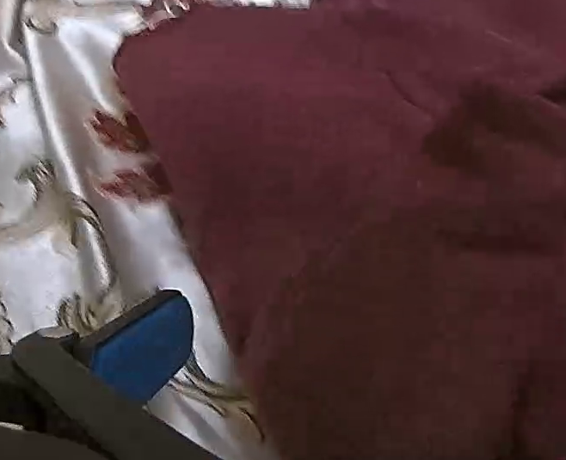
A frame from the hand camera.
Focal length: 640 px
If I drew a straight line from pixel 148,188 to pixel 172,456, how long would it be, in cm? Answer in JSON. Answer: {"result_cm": 23.2}
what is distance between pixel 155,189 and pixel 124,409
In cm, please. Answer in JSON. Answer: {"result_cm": 22.0}
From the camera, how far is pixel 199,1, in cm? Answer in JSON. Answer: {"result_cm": 36.1}
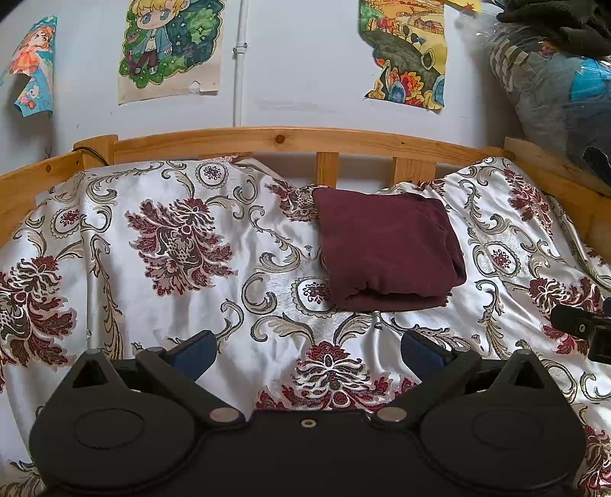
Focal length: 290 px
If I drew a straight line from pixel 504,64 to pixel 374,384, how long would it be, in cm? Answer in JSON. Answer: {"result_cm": 82.3}
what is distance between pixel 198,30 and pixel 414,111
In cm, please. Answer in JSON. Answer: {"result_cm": 58.8}
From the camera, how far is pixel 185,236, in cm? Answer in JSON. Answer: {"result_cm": 37.5}
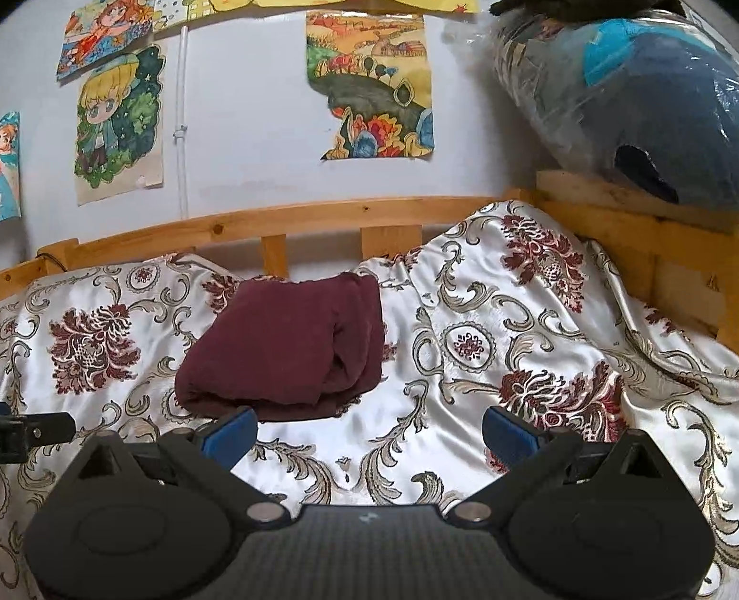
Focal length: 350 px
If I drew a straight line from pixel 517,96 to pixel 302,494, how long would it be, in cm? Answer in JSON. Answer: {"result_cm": 71.0}
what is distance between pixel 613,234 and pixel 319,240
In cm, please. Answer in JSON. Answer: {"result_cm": 54.2}
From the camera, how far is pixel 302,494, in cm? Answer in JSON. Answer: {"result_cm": 26.2}
